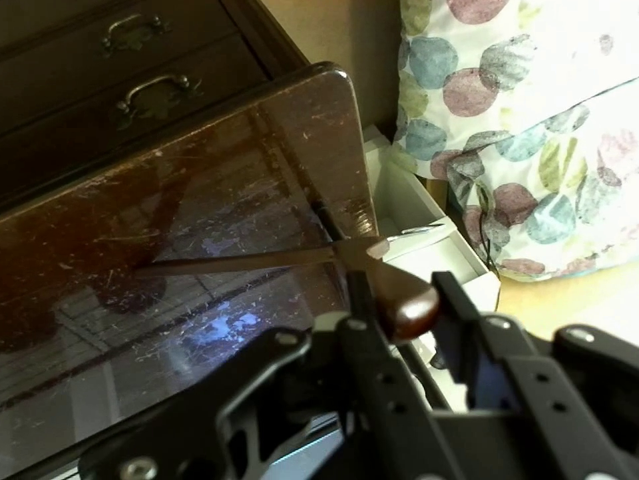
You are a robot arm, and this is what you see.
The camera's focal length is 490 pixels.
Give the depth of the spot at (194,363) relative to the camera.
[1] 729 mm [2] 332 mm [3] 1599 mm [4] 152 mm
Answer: [1]
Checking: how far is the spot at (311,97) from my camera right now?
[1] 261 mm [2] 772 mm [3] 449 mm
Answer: [3]
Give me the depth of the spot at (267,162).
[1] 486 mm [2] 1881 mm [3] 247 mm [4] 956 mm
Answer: [1]
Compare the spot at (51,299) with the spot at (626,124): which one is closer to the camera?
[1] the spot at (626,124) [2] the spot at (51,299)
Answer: [2]
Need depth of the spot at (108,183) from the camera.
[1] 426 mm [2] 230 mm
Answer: [1]
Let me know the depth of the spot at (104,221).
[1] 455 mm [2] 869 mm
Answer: [1]
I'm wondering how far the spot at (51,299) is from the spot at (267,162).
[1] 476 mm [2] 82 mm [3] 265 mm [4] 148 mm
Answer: [3]
